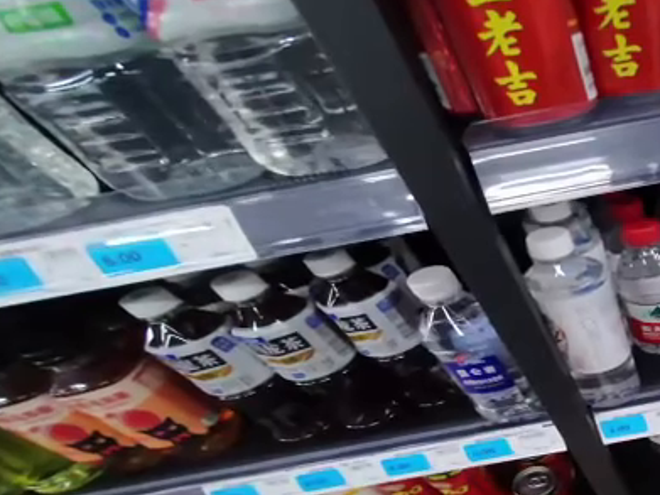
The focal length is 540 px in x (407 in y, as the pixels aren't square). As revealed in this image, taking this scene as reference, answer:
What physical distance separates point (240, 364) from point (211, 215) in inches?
7.91

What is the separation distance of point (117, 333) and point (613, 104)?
491 mm

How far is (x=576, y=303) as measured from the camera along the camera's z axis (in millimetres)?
354

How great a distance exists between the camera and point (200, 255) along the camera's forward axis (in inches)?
14.57

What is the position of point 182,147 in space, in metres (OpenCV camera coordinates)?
(-0.062, -0.061, 0.361)

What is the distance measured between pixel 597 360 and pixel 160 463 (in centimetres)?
47.6

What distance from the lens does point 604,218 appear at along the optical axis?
1.490 ft

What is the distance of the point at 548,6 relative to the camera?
27.0 cm

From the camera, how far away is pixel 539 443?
0.427 meters

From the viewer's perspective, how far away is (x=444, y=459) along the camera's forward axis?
0.470 metres

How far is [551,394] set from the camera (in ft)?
1.266

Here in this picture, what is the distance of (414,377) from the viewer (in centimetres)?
49.7

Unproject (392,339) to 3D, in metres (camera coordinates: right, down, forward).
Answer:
(0.038, 0.094, 0.465)

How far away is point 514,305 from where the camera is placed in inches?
13.20

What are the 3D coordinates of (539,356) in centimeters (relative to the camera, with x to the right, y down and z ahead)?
(12.9, 9.4, 36.5)
